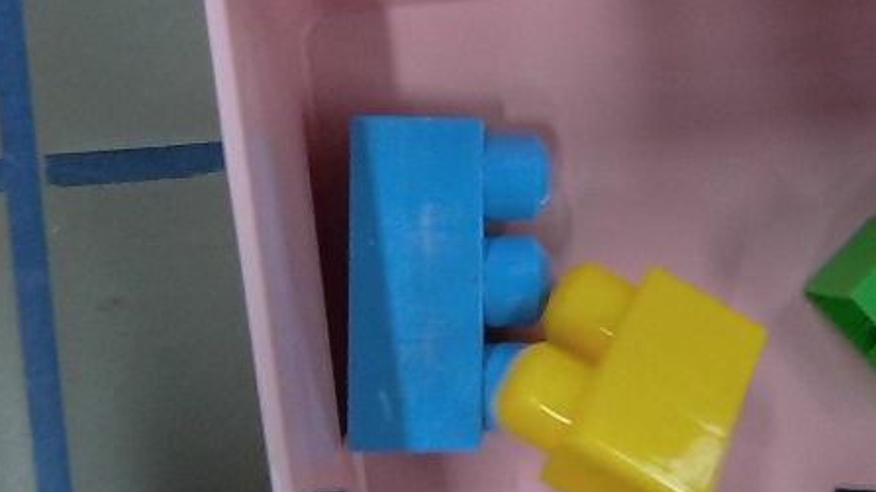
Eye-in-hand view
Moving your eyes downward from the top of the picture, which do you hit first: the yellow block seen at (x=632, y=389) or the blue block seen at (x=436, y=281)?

the blue block

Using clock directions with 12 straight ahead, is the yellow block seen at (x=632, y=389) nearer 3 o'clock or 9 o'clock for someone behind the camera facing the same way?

3 o'clock

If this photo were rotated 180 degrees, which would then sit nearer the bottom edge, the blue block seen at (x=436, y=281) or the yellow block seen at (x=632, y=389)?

the blue block

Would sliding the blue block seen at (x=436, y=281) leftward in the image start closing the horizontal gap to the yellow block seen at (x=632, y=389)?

no

